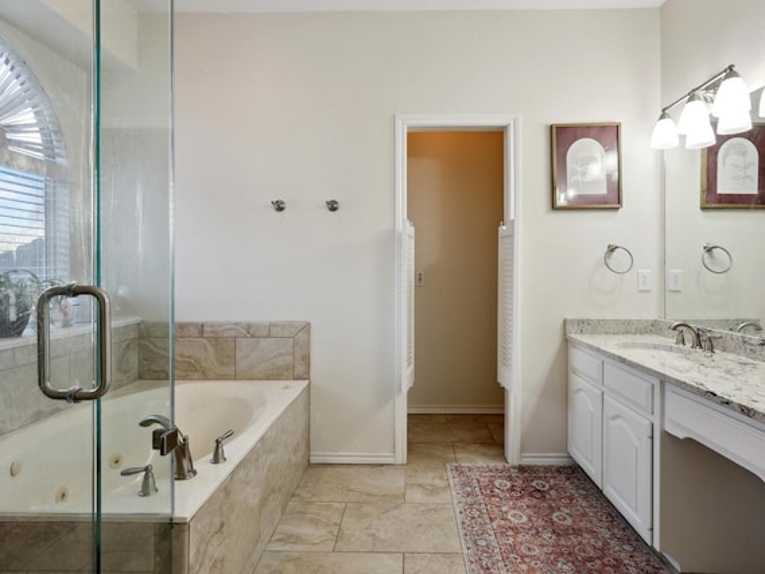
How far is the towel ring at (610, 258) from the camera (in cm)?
263.1
